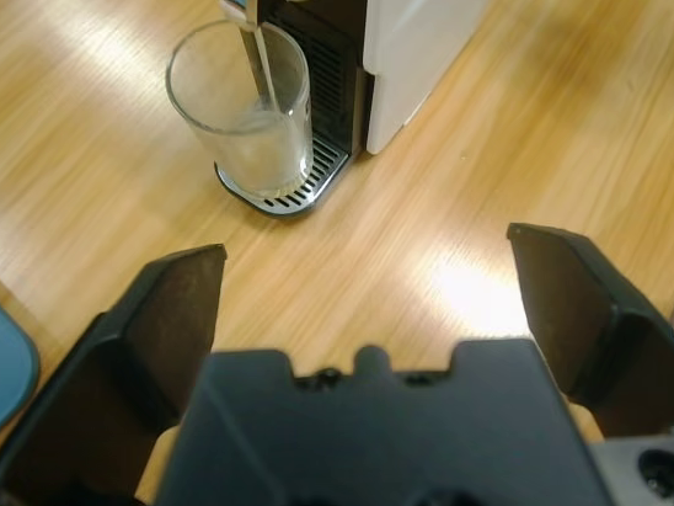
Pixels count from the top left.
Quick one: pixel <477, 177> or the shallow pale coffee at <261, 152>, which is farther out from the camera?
pixel <477, 177>
